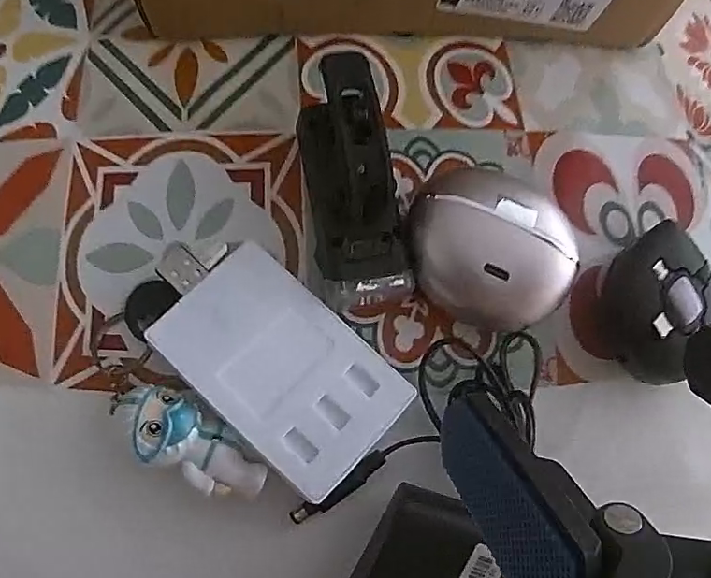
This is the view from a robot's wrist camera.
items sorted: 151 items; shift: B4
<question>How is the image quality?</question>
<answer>Somewhat soft and grainy</answer>
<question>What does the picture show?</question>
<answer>A table with a colourful tile pattern holds a white rectangular item, a figurine keychain, a shiny rounded case, a black device, a cable and a cardboard box, with dark gripper parts at the lower right.</answer>
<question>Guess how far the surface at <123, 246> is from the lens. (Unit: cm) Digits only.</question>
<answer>19.3</answer>
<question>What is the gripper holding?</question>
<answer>Nothing that can be seen</answer>
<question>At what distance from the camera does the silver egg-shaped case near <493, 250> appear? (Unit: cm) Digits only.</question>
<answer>17.7</answer>
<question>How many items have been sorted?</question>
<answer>151 items</answer>
